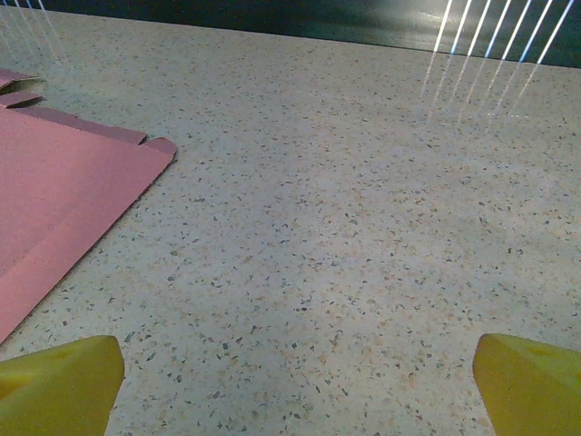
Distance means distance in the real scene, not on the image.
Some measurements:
The vector from the spot at [298, 308] to the spot at [361, 37] has a length of 35 cm.
The camera sees the spot at [192, 172] at a depth of 25 cm.
Measured from the camera, the spot at [7, 226] is 22 cm away.
The estimated distance from the spot at [423, 254] to the spot at [197, 262] is 13 cm.
The camera depth at the spot at [361, 37] is 41 cm.
The photo places the spot at [423, 254] at a depth of 21 cm.
Measured from the camera, the spot at [63, 196] is 23 cm away.
The actual distance between the spot at [63, 196] and the spot at [192, 172] is close to 9 cm.
